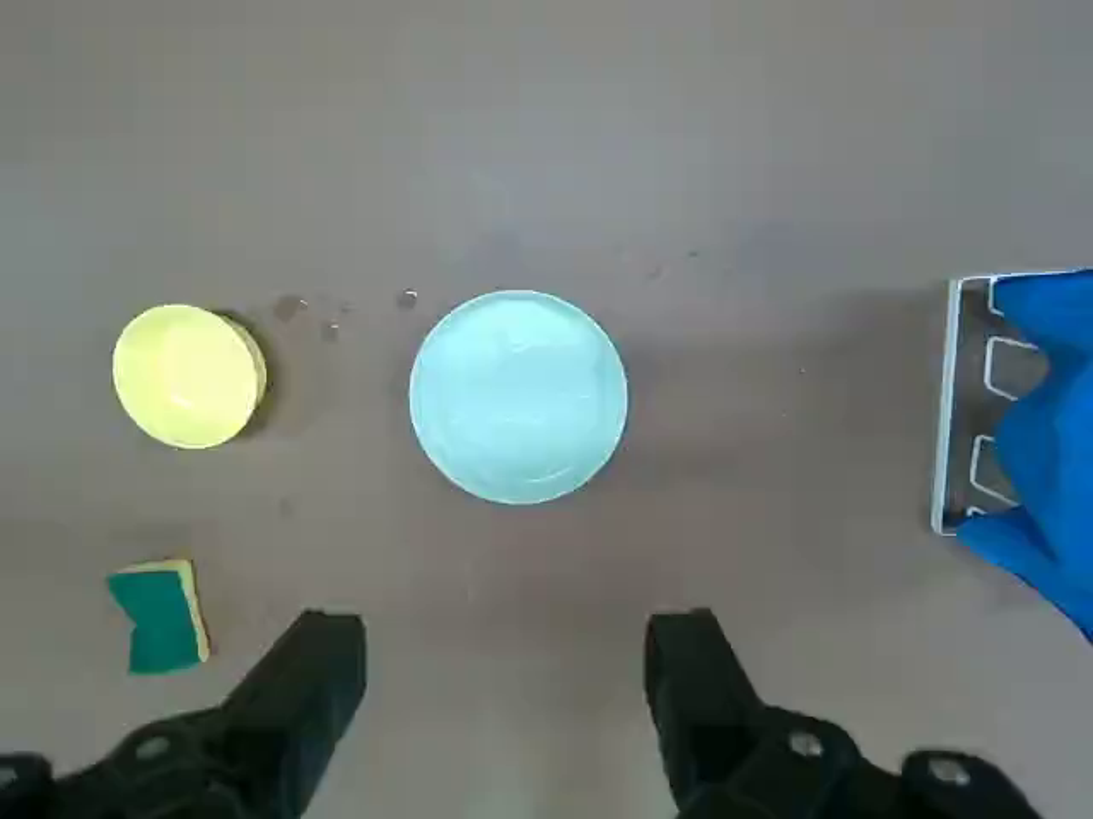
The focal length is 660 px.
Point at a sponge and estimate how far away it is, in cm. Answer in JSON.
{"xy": [163, 616], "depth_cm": 61.7}
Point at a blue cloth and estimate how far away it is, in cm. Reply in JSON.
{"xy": [1051, 429], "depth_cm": 42.8}
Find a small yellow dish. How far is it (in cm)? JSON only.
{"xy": [190, 377], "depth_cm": 56.7}
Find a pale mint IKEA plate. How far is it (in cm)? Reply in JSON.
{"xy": [516, 398], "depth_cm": 57.0}
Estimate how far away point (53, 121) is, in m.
0.531
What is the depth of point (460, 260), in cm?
54.8
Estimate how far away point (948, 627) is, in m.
0.612
